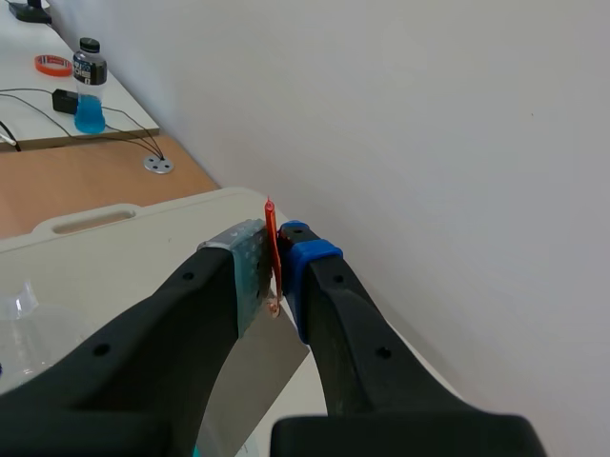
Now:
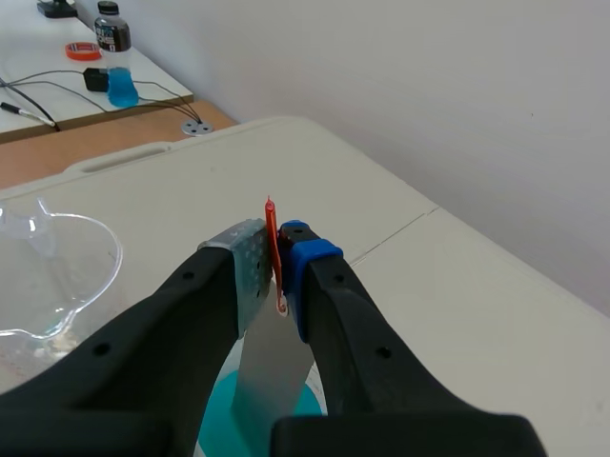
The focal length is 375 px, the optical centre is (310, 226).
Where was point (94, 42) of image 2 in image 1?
[67, 59]
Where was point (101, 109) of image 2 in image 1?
[65, 133]
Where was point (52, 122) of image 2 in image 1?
[14, 141]
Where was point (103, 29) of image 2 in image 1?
[81, 64]
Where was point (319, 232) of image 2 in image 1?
hidden
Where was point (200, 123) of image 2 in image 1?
[162, 160]
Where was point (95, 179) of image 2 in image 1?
[65, 242]
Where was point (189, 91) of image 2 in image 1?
[155, 125]
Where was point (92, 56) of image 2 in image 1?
[63, 73]
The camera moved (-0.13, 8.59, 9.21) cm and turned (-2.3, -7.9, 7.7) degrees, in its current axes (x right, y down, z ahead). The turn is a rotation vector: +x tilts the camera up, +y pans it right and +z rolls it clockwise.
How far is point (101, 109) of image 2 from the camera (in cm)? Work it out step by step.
Same point in image 1: (65, 133)
Lens distortion: small
Without the rotation = (65, 133) rotated by (2.3, 7.9, -7.7) degrees = (121, 153)
Parallax in y = 153 − 109 = 44 px
Pixels from centre = 153 − 226 = -73 px
Depth = (focal length × move down − pixels from centre × move ahead) / parallax = (375 × 8.59 − (-73) × 9.21) / 44 = (3221.25 − (-672.33)) / 44 = 3893.58 / 44 = 88.5 cm
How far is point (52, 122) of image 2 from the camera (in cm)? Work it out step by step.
Same point in image 1: (14, 141)
Lens distortion: too large to triangulate
Depth ≈ 80.5 cm
